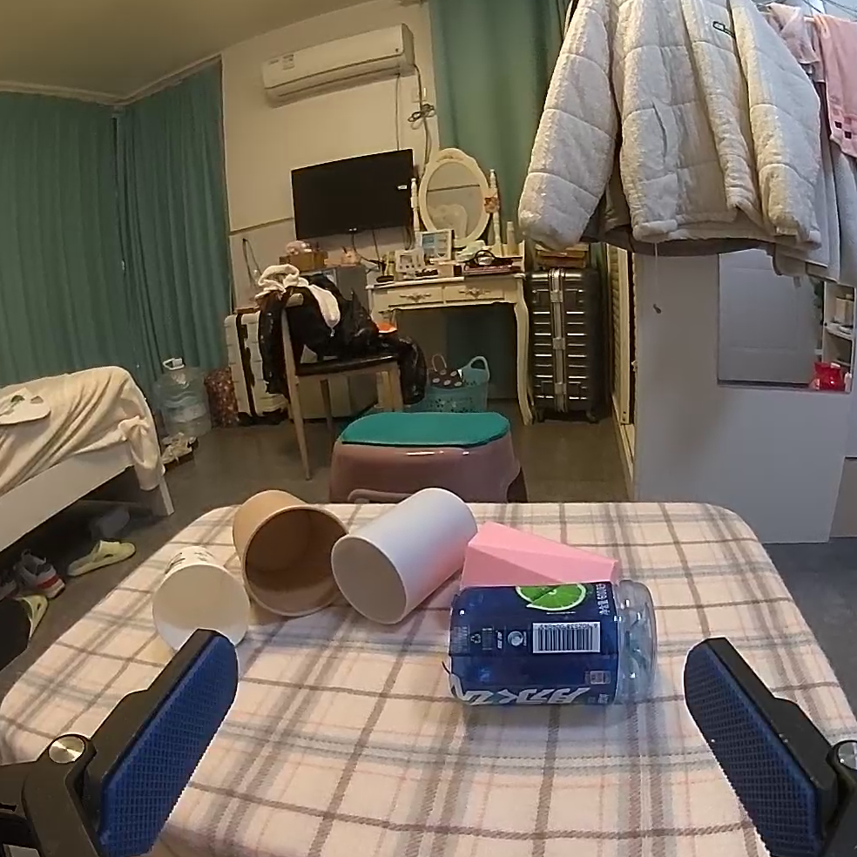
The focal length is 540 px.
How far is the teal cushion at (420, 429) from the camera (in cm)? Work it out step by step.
Real size ≈ 30.8 cm
Edge pixels: (345, 429), (509, 429)
Apparent size = 509 − 345 = 164 px
Depth = focal length × real size ÷ apparent size = 540 × 30.8 ÷ 164 = 101.4 cm
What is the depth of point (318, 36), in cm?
227.8
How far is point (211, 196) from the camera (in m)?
2.842
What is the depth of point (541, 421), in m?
2.557
